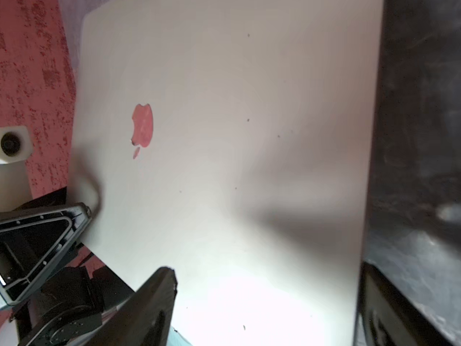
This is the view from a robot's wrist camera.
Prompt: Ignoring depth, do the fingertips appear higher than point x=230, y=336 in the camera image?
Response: yes

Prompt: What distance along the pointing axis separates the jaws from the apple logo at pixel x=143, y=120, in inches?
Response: 4.0

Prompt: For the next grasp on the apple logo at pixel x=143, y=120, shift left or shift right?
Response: left

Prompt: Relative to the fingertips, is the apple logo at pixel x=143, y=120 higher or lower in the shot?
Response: higher

